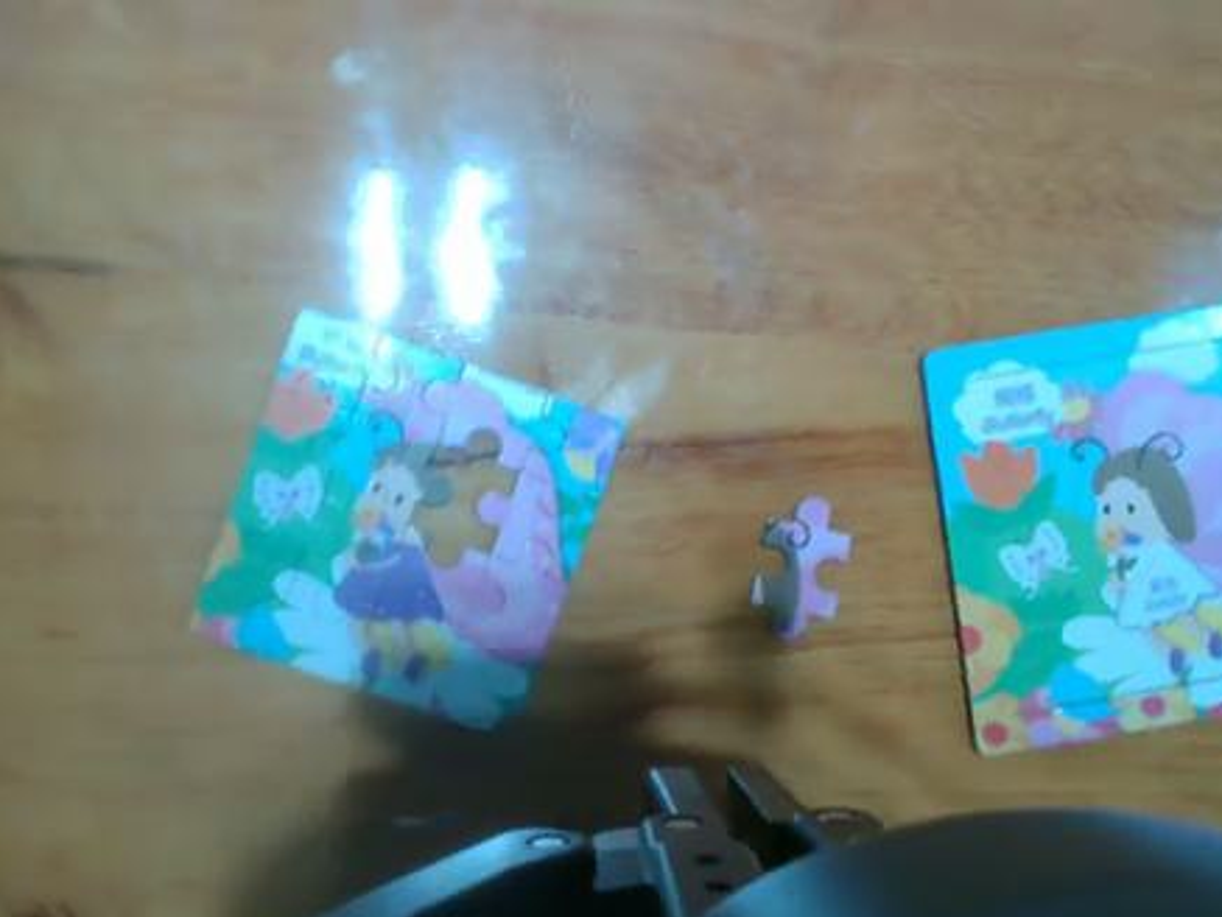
- To grasp the puzzle at (x=429, y=471), what opening width is needed?
a) 10.1 inches
b) 4.7 inches
- b
- Please report the distance between the lens and the puzzle at (x=429, y=471).
a) 8.8 inches
b) 17.4 inches
- b
